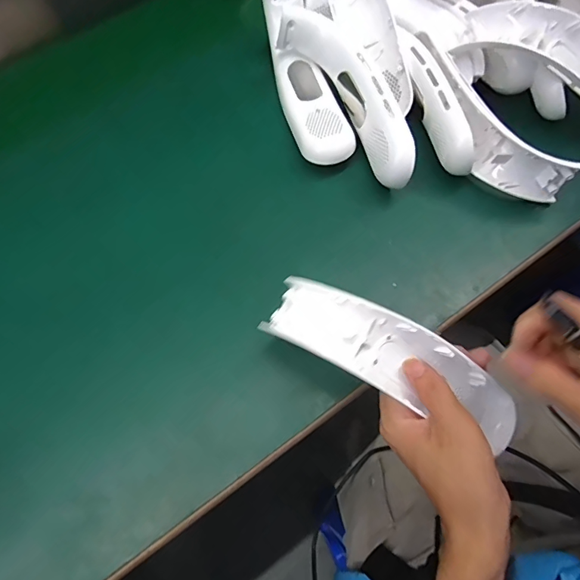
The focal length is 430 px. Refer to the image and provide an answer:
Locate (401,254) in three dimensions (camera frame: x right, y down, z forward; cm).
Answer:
(9.5, -3.0, 36.3)

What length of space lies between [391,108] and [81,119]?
384mm

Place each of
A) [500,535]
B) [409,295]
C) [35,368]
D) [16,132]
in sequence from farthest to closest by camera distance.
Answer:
[16,132], [35,368], [409,295], [500,535]

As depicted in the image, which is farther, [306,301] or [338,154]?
[338,154]

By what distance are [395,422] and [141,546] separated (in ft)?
0.63

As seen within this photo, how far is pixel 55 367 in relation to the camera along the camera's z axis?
0.46 metres

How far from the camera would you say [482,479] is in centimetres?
25.2

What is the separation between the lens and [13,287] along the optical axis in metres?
0.47

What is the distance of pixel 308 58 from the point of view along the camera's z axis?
0.43 m

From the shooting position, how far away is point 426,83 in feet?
1.26

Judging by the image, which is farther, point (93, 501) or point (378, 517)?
point (378, 517)

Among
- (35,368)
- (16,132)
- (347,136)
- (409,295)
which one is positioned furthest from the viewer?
(16,132)

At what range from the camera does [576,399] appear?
0.24 m

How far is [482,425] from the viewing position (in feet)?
1.04

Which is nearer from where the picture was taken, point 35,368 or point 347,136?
point 347,136

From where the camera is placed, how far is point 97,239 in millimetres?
538

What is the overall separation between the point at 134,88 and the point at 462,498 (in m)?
0.57

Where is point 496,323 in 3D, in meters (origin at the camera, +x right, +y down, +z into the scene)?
(0.553, 0.091, 1.143)

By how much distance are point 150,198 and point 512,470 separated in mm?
535

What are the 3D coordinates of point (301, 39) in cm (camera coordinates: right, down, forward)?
(1.1, -24.1, 41.1)

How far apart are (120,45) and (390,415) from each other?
0.54 m

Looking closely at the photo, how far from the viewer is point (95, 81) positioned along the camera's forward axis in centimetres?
53.2

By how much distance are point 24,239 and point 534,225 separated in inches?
21.01
